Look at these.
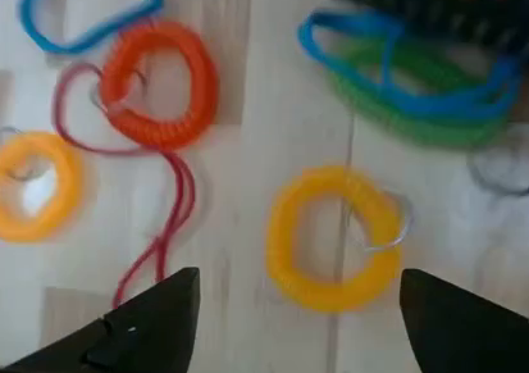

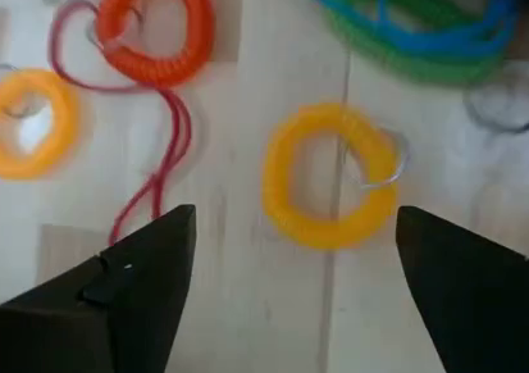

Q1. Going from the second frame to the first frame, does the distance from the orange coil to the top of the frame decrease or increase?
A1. increase

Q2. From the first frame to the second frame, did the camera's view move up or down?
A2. down

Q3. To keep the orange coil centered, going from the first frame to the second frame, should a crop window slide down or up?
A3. up

